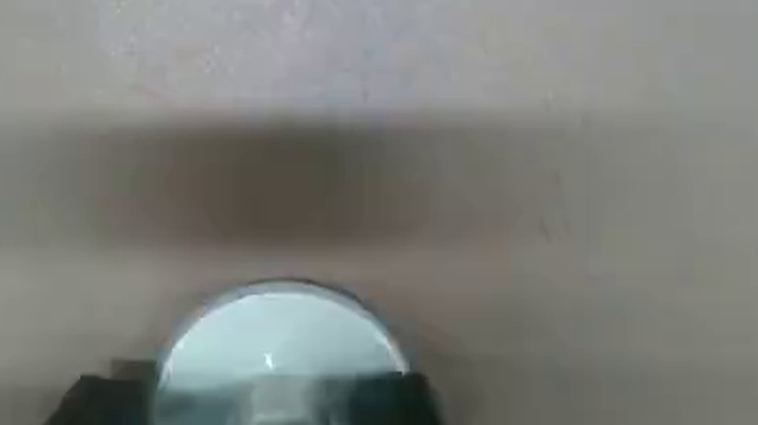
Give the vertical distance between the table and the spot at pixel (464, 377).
Measured up from the table, the spot at pixel (464, 377) is at 0.0 cm.
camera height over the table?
The lens's height over the table is 16.9 cm.
